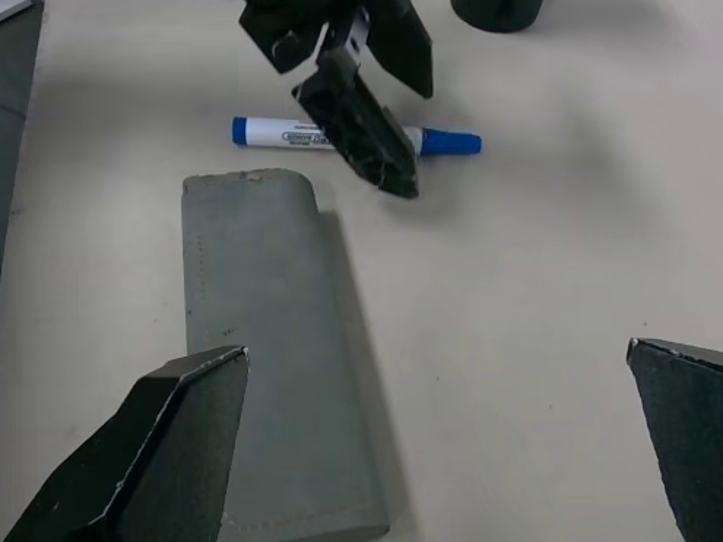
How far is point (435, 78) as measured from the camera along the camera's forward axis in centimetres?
33.7

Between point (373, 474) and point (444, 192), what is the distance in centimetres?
14.9

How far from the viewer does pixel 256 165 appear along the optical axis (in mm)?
284

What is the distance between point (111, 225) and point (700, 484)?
0.24 meters

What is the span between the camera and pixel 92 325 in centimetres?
22.8

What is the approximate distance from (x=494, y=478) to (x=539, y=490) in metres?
0.02

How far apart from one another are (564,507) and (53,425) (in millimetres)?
187

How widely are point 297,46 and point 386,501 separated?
0.19 meters

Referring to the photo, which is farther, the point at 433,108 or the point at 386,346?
the point at 433,108

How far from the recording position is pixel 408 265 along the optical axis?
0.26 metres

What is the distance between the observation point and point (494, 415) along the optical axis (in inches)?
8.71

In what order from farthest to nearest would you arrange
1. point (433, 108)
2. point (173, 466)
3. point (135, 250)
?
1. point (433, 108)
2. point (135, 250)
3. point (173, 466)

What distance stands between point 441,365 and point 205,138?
16.4 cm

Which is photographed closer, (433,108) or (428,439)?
(428,439)

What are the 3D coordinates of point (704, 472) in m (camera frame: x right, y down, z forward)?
(0.048, 0.028, 0.077)

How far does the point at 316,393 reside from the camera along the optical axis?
20.6 cm

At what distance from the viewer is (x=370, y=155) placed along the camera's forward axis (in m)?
0.25

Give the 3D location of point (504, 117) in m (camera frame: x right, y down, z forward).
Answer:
(0.080, -0.086, 0.324)

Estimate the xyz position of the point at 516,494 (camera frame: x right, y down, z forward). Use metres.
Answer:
(0.057, 0.082, 0.204)

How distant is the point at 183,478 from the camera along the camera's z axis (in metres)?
0.07

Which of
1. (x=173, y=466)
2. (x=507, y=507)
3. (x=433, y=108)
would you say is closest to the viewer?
(x=173, y=466)

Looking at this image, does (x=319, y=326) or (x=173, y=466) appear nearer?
(x=173, y=466)

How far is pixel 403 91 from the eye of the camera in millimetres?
327
